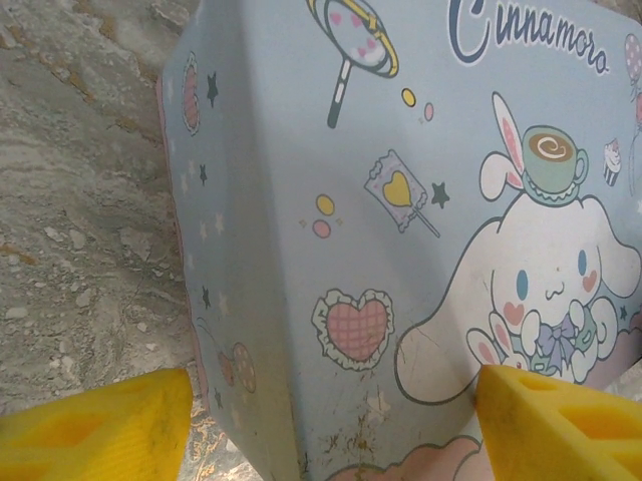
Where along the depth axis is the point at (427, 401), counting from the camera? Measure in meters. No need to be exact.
0.08 meters
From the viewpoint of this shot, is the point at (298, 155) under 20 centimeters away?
Yes
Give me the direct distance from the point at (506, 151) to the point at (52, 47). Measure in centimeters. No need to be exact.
13 centimeters
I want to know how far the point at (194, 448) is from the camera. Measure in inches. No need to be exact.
5 inches
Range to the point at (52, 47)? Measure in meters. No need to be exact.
0.11 meters
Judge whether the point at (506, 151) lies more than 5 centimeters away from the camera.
Yes
